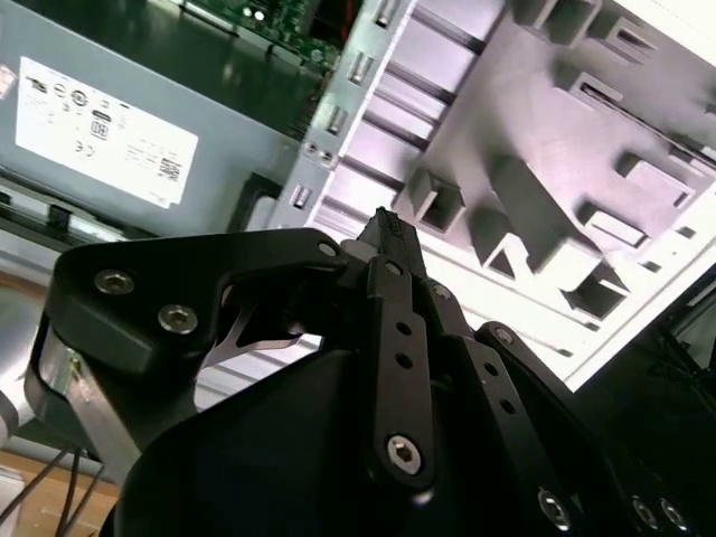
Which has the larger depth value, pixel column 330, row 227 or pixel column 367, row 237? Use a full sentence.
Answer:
Between pixel column 330, row 227 and pixel column 367, row 237, the greater distance from the camera belongs to pixel column 330, row 227.
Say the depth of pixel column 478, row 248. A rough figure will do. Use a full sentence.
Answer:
From the viewpoint of this photo, pixel column 478, row 248 is 374 mm away.
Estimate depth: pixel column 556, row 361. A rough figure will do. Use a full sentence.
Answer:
The camera depth at pixel column 556, row 361 is 462 mm.
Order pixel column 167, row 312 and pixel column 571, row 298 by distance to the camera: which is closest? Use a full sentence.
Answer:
Comparing pixel column 167, row 312 and pixel column 571, row 298, the smaller distance from the camera belongs to pixel column 167, row 312.
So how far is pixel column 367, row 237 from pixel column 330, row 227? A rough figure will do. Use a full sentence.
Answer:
Pixel column 367, row 237 and pixel column 330, row 227 sit about 238 mm from each other.
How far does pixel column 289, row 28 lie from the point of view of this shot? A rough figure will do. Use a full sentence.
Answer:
From where the picture was taken, pixel column 289, row 28 is about 301 mm away.
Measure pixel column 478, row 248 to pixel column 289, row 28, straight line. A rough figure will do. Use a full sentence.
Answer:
The actual distance between pixel column 478, row 248 and pixel column 289, row 28 is close to 222 mm.
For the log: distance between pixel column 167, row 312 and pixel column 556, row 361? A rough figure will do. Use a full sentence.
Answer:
The actual distance between pixel column 167, row 312 and pixel column 556, row 361 is close to 465 mm.
